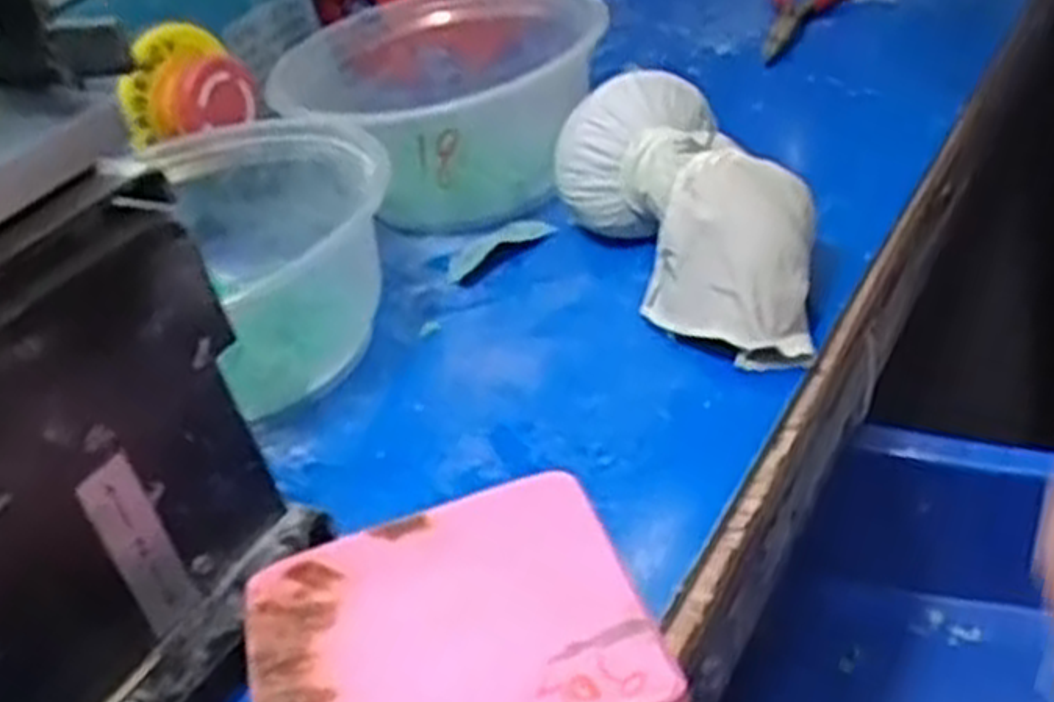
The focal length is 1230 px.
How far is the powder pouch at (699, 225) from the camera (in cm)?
42.2
